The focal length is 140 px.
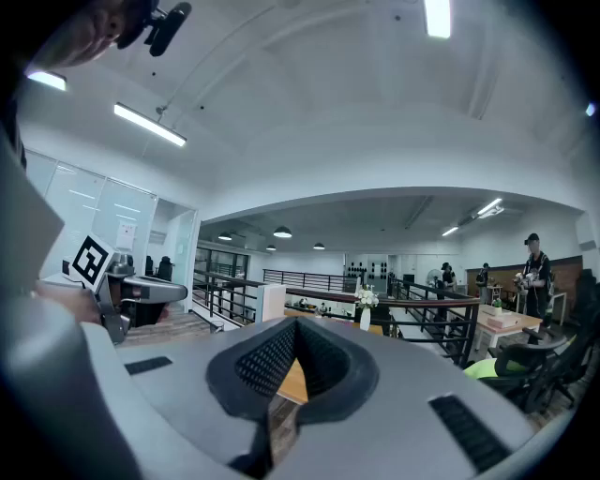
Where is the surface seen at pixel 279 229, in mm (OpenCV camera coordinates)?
(-516, -441, 3729)

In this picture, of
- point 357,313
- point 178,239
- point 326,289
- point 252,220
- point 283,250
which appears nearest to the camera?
point 357,313

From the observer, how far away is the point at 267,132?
86.63 inches

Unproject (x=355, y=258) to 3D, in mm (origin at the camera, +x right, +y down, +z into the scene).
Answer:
(2859, 633, 6861)

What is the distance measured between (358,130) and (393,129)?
47.1cm

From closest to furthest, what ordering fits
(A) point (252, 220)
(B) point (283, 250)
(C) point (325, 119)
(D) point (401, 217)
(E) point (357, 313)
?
(E) point (357, 313), (C) point (325, 119), (D) point (401, 217), (A) point (252, 220), (B) point (283, 250)

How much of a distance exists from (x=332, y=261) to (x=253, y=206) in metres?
5.29

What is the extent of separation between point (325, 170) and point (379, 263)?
608.8 centimetres

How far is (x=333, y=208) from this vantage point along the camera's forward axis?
4685 mm

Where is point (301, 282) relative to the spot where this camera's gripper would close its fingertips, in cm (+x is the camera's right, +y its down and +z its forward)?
(12.1, 185.7, 708.1)

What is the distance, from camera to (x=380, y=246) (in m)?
5.32

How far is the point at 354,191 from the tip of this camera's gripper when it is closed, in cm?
164.9

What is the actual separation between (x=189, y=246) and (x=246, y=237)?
11.238 ft

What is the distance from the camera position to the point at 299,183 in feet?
5.98

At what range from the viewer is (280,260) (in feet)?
25.55

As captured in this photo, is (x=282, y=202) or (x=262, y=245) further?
(x=262, y=245)

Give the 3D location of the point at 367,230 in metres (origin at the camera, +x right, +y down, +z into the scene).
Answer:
(2.867, -0.661, 5.634)

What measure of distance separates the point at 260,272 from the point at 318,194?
6.99 meters

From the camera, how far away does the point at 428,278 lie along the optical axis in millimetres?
4197

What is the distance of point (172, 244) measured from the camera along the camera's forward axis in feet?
10.94

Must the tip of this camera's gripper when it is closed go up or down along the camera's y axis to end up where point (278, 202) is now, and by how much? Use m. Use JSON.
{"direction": "up", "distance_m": 0.666}

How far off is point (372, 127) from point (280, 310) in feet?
8.18

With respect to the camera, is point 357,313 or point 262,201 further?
point 262,201

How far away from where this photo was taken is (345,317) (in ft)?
4.45

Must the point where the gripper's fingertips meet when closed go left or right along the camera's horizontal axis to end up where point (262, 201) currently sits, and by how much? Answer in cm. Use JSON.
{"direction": "left", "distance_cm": 56.5}

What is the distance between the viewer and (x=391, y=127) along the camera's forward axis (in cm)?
135.7

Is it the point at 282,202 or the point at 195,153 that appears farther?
the point at 195,153
